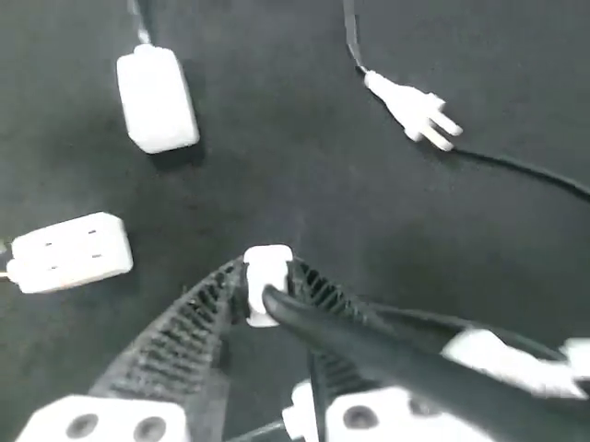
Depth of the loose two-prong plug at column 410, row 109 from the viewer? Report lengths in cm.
21.6 centimeters
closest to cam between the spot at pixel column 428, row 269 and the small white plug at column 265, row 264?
The small white plug at column 265, row 264
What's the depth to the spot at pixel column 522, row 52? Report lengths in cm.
22.9 centimeters
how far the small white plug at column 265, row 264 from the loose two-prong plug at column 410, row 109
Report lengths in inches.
5.2 inches
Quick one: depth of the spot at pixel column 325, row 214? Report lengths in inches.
8.6 inches
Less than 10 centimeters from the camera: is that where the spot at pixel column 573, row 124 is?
No
